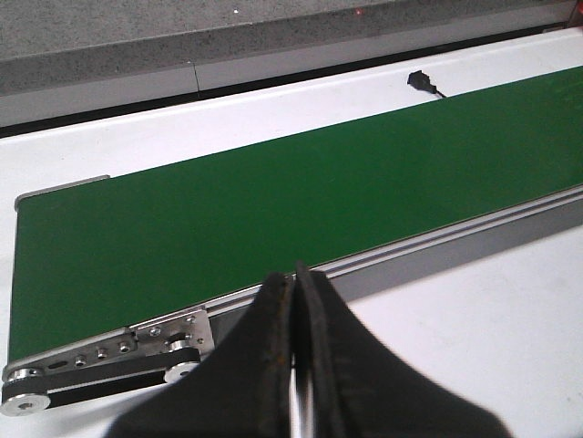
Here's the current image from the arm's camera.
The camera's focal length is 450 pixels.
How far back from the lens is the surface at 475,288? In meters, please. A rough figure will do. 0.40 m
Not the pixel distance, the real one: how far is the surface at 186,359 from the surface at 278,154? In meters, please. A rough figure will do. 0.19 m
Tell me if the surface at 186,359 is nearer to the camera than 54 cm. yes
